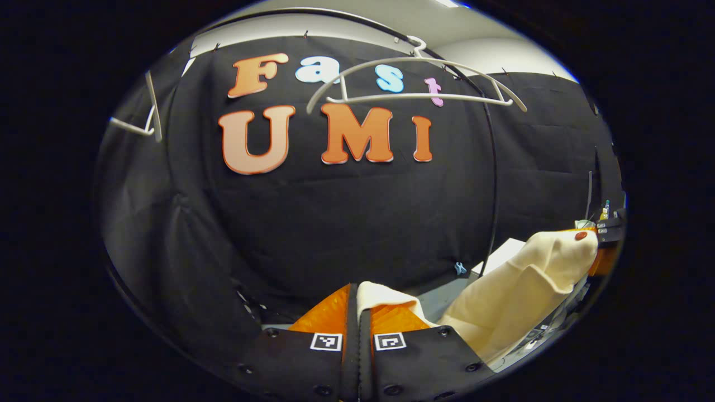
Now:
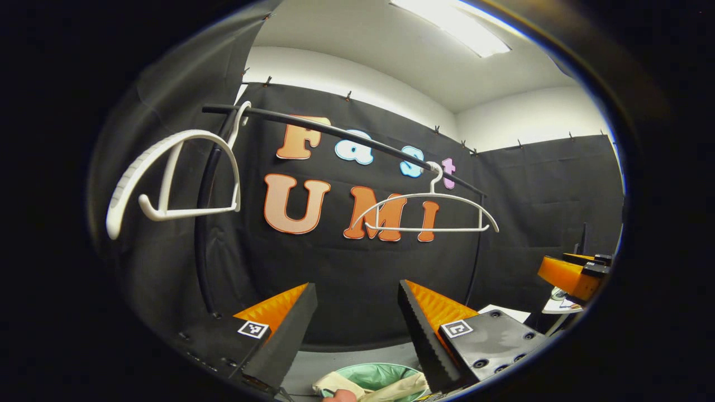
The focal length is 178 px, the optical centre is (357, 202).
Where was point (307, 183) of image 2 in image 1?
[266, 111]
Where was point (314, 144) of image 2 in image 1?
[270, 76]
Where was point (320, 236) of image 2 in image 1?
[294, 169]
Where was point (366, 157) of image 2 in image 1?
[334, 76]
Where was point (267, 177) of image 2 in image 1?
[220, 120]
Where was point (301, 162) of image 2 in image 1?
[257, 95]
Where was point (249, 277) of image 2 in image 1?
[232, 244]
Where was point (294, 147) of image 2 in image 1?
[247, 83]
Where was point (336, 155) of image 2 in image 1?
[298, 80]
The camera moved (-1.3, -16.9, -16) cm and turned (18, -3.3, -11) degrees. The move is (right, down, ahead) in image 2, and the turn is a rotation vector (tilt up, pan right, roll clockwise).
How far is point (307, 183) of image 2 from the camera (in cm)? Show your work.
Same point in image 1: (266, 111)
Lens distortion: too large to triangulate
Depth ≈ 88.8 cm
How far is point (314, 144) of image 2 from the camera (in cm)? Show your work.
Same point in image 1: (270, 76)
Lens distortion: too large to triangulate
Depth ≈ 93.7 cm
